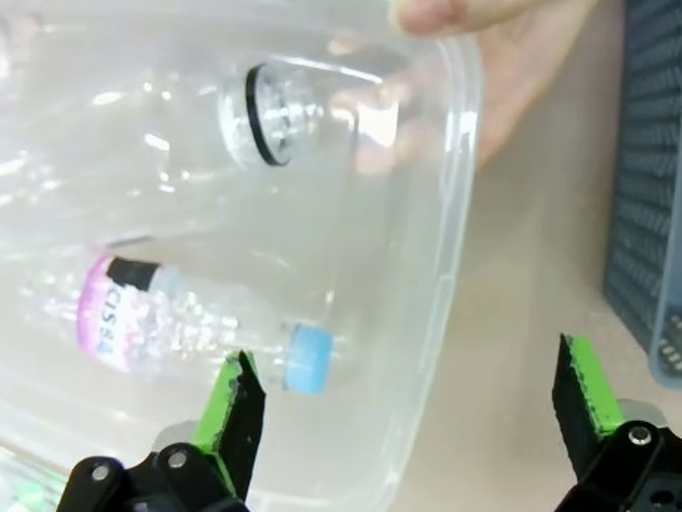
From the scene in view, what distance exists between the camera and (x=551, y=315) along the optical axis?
38.2 centimetres

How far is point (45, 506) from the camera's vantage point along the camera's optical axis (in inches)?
27.71

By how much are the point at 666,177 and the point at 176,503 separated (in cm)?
28.6

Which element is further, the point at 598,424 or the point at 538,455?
the point at 538,455

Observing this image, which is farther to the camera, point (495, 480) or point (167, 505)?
point (495, 480)

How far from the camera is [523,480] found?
416 millimetres

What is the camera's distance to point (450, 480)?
425mm

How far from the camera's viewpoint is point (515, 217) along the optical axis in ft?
1.216

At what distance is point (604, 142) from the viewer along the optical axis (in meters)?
0.349

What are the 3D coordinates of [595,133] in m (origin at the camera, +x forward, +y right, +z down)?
(0.349, 0.183, -0.088)

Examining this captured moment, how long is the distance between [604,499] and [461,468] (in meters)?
0.374

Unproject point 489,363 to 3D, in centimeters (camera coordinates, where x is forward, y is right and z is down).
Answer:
(39.7, 11.3, 8.4)

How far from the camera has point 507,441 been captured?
1.344ft

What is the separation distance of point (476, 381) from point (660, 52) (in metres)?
0.274

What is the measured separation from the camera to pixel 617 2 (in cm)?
32.5

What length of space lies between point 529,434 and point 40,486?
72.7cm

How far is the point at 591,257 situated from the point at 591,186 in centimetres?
5.3

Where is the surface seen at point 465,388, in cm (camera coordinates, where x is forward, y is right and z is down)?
(40.5, 9.7, 10.5)

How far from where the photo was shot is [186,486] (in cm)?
9.1

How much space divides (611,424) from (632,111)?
294 mm
